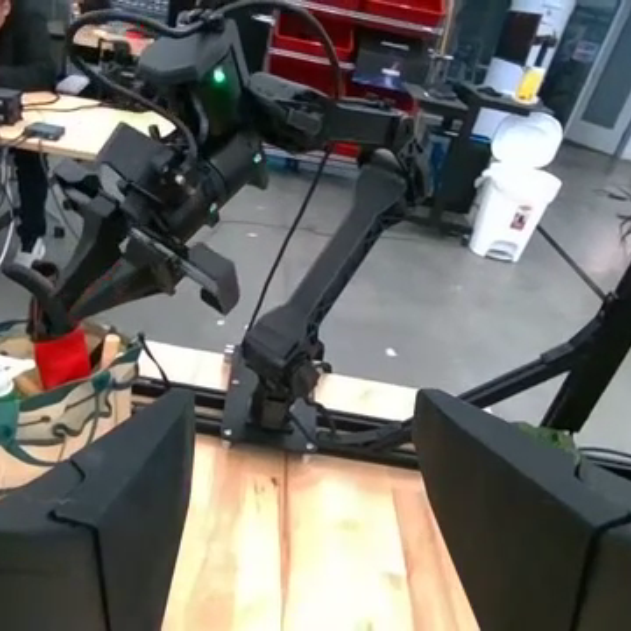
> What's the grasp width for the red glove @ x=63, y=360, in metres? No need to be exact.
0.05 m
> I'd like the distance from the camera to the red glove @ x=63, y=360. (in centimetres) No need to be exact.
60 cm
